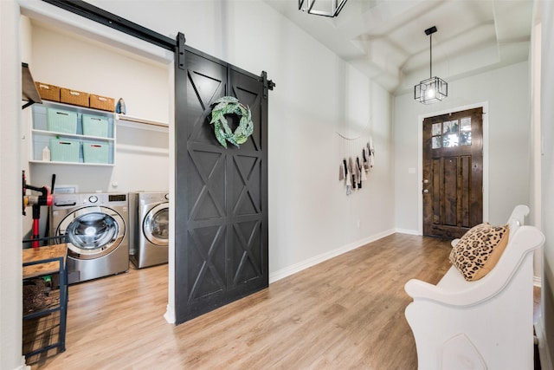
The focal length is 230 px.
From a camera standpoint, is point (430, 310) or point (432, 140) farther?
point (432, 140)

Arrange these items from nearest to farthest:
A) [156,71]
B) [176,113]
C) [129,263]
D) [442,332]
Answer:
[442,332]
[176,113]
[129,263]
[156,71]

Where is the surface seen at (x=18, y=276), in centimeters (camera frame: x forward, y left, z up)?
(131, 150, -53)

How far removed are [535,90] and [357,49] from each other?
2192 mm

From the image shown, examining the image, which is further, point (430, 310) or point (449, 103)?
point (449, 103)

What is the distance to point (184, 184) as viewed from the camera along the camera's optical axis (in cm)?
193

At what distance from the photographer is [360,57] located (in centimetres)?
379

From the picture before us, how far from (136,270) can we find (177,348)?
192 centimetres

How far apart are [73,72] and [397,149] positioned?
6.05 meters

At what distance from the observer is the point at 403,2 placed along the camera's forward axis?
264 centimetres

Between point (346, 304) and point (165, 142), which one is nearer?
point (346, 304)

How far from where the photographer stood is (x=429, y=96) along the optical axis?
3.39 m

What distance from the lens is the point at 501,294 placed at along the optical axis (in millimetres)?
1043

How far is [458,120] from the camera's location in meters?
4.45

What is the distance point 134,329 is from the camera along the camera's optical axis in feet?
5.98

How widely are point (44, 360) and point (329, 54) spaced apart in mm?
4492

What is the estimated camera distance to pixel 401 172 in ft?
17.3

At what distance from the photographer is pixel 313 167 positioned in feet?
10.8

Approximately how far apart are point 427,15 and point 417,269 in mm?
3448

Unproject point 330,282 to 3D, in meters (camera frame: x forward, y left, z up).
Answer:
(2.67, -0.63, -1.15)

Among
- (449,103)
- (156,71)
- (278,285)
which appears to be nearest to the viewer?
(278,285)

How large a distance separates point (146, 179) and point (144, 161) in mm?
297

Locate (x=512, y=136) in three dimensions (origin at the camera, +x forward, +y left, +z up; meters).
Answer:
(3.91, -4.05, 0.84)
